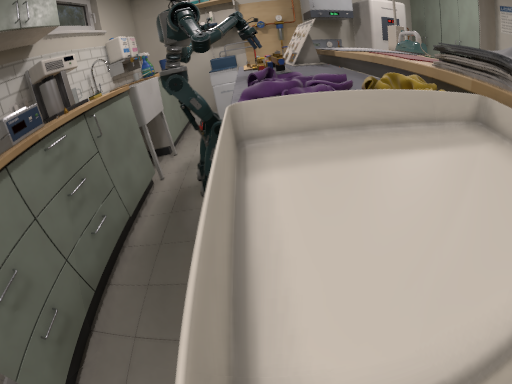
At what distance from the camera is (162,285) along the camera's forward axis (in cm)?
106.9

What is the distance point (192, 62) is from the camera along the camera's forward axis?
286.3cm

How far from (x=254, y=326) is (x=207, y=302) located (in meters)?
0.044

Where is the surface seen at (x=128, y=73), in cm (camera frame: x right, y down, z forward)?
(-158.8, -147.6, 238.0)

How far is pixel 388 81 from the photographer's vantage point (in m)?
0.424

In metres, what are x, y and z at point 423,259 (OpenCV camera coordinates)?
(0.107, 0.043, 0.120)

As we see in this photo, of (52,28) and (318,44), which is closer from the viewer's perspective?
(52,28)

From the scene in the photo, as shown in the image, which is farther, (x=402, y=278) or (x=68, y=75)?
(x=68, y=75)

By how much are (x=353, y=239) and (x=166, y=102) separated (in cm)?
259.7

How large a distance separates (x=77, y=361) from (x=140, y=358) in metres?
0.359

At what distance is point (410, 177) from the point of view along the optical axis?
19.1 cm

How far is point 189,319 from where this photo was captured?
0.061 m

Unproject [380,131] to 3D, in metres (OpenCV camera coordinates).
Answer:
(0.171, -0.083, 0.285)

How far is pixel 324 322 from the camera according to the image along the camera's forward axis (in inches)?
4.11

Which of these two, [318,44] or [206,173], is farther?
[318,44]

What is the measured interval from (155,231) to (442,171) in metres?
1.526

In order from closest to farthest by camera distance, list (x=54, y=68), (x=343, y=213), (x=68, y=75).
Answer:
(x=343, y=213), (x=54, y=68), (x=68, y=75)

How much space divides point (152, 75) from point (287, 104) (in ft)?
7.550

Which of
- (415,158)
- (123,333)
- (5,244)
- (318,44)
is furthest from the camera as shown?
(318,44)

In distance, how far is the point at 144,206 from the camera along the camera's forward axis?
5.543 feet

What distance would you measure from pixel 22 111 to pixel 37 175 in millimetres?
404

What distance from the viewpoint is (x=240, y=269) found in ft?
0.464

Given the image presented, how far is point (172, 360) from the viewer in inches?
29.14
